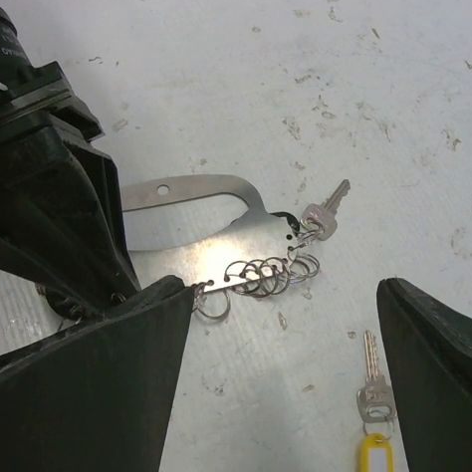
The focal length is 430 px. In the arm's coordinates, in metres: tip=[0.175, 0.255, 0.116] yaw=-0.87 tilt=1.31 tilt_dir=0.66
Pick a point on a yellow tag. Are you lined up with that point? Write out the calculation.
Yellow tag: at (375, 452)
Going straight down, the gripper lands at: (248, 346)
Gap right in the picture ≈ 0.075 m
Gap up in the picture ≈ -0.057 m
Picture right, in the arm's axes = (cos(yaw), sin(yaw)) = (cos(-0.87), sin(-0.87)) = (0.645, -0.764)
Picture up, in the arm's axes = (-sin(yaw), cos(yaw)) = (0.764, 0.645)
Move = gap right × picture right + gap up × picture up = 0.075 × (0.645, -0.764) + (-0.057) × (0.764, 0.645) = (0.005, -0.094) m
Goal = tip + move = (0.175, 0.255) + (0.005, -0.094) = (0.180, 0.161) m
Distance to move = √(0.005² + (-0.094)²) = 0.094 m
Lined up (within 0.02 m)? 0.094 ≥ 0.02, so no
